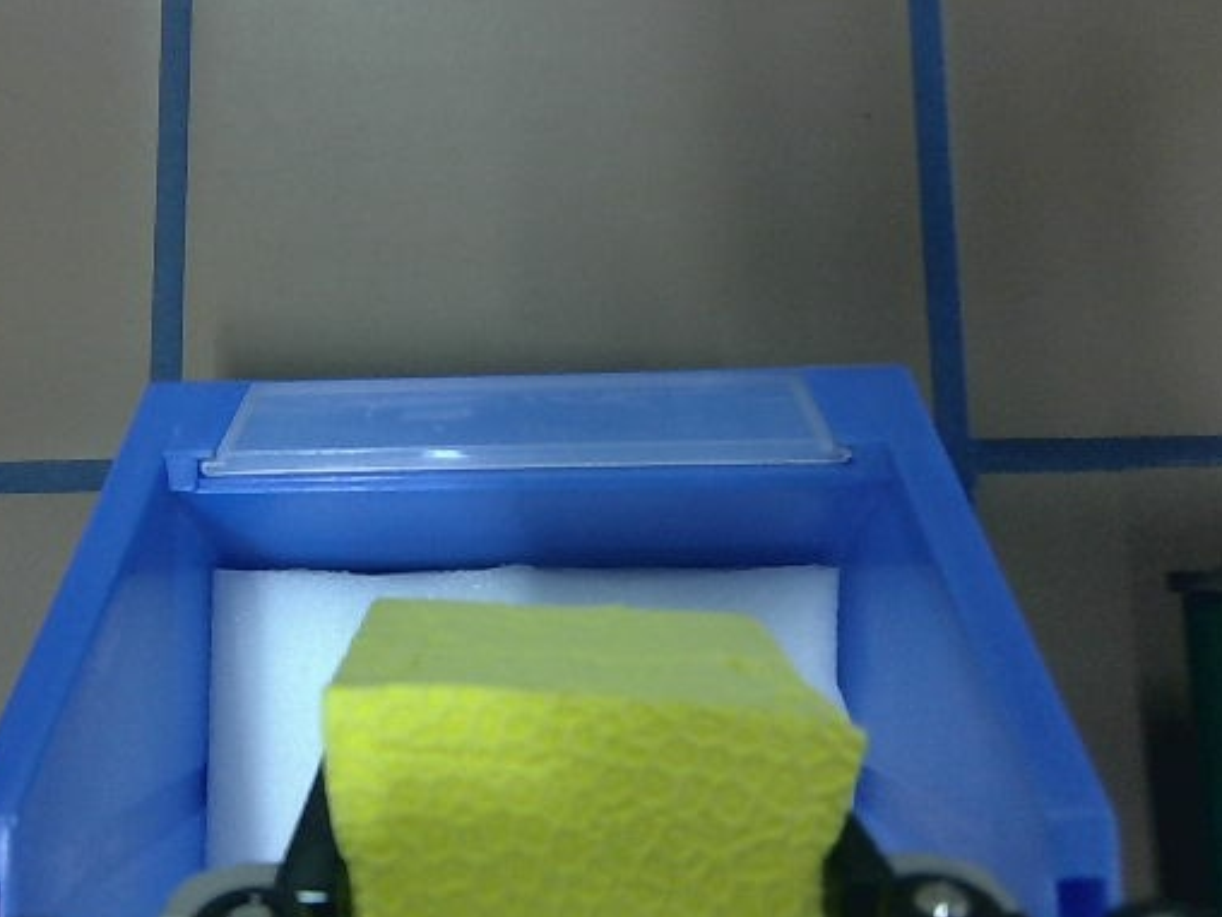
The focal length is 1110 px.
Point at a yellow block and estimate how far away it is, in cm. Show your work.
Position in the image: (576, 793)
Edge pixels: (328, 787), (852, 787)
Size in the image = 852 − 328 = 524 px
True size ≈ 5.6 cm
Depth = focal length × true size / size in the image = 1110 × 5.6 / 524 = 11.9 cm
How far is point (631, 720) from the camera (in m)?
0.118
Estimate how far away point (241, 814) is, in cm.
29.4
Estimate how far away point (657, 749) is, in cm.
11.8
